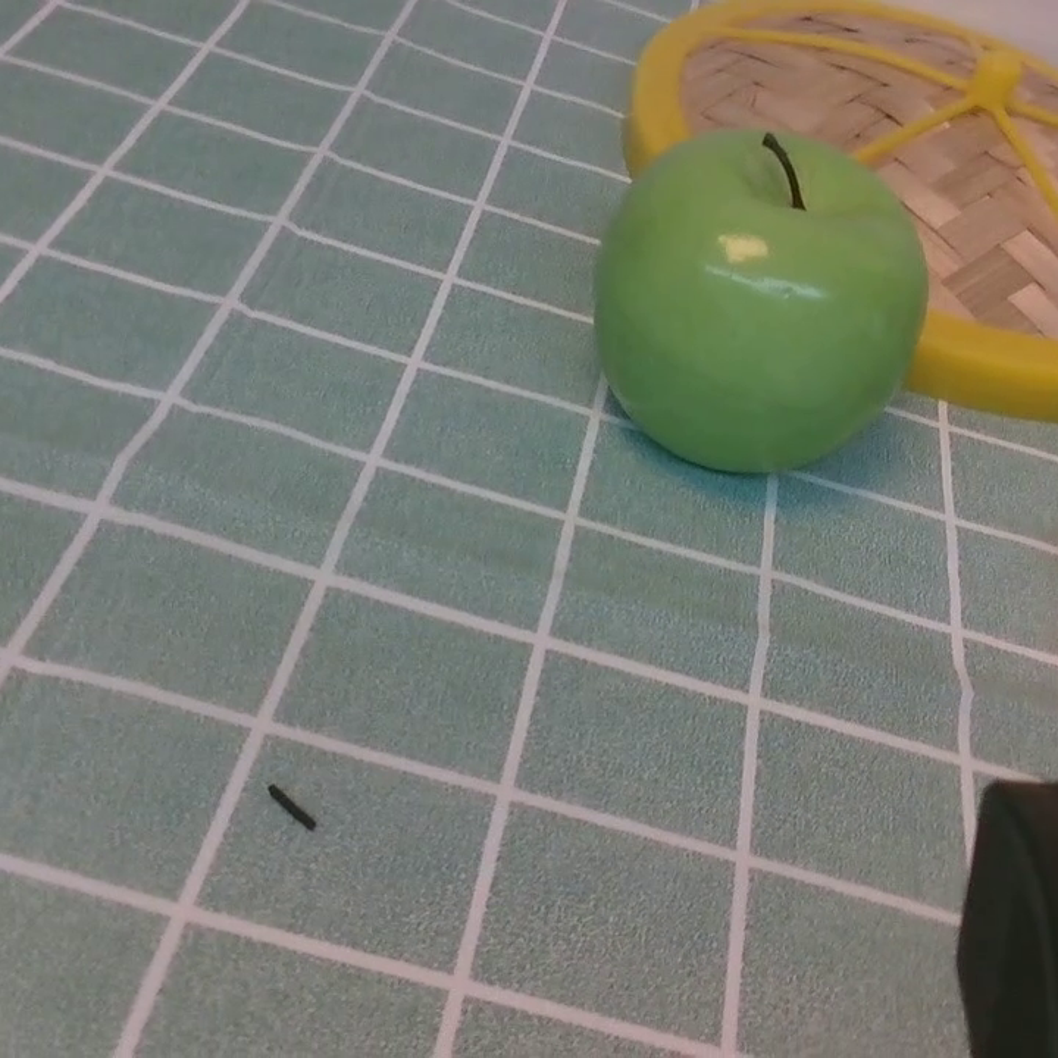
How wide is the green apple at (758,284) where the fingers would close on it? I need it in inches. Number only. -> 3.1
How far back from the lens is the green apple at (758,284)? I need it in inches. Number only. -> 11.6
